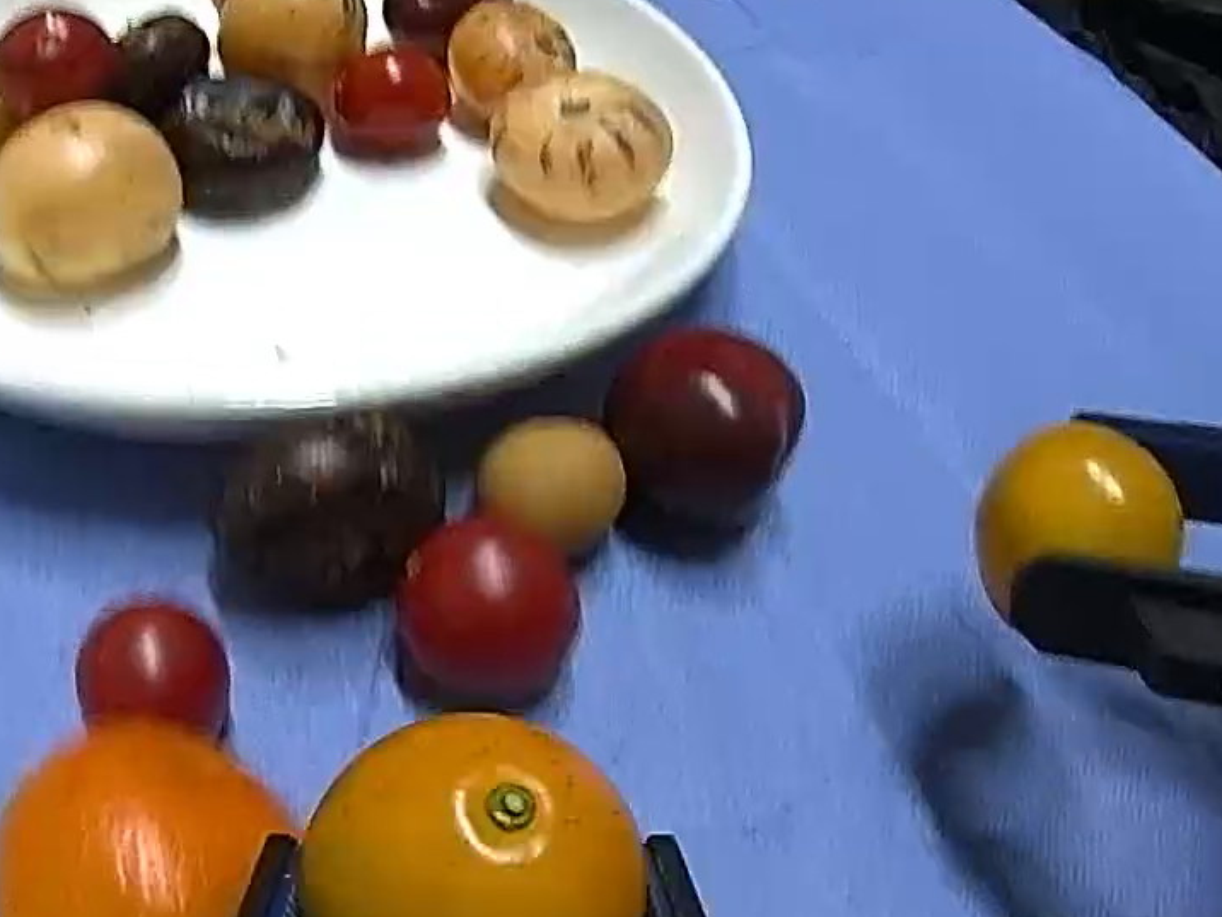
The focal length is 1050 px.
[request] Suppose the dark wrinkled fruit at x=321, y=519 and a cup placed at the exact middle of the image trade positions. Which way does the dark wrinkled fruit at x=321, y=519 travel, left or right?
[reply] right
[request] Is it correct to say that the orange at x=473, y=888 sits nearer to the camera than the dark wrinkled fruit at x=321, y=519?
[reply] yes
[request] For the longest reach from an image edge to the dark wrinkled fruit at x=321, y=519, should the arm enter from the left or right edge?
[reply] right
